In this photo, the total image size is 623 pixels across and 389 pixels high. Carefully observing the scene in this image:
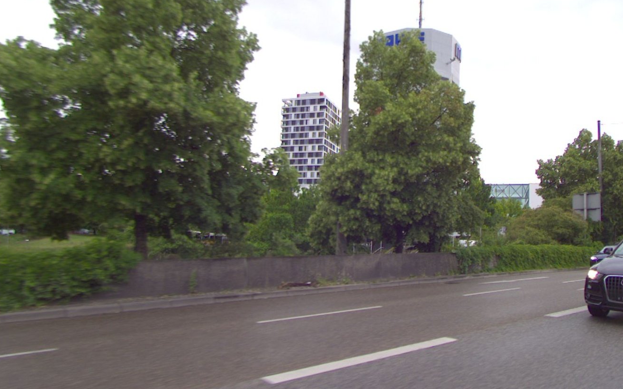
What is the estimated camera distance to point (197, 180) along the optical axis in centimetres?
1189

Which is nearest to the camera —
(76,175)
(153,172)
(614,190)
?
(76,175)

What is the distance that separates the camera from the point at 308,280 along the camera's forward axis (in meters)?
13.5

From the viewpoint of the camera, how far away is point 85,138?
35.9 ft

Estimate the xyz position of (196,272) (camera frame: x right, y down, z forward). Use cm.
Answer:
(-280, 185, 1170)

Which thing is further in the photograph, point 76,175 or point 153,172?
point 153,172

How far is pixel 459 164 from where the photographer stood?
661 inches

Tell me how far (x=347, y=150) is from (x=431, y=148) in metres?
3.00

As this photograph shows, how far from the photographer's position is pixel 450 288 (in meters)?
12.9

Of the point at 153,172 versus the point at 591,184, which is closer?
the point at 153,172

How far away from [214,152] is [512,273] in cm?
1388

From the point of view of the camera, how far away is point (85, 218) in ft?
49.5

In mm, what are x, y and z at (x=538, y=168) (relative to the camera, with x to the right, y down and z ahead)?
(19925, -2209, 40070)

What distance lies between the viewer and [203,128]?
1243 centimetres

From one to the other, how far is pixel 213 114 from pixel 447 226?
1173cm

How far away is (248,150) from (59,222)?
5.07 meters

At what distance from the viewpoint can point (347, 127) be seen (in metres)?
17.5

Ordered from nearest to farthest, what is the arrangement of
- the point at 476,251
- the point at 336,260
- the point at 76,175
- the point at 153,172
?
the point at 76,175, the point at 153,172, the point at 336,260, the point at 476,251

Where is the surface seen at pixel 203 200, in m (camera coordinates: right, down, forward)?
(-2.71, 0.16, 12.07)

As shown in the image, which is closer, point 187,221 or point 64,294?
point 64,294

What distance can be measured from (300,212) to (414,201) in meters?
42.6

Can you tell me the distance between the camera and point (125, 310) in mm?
9851

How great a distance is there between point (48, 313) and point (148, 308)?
179 centimetres
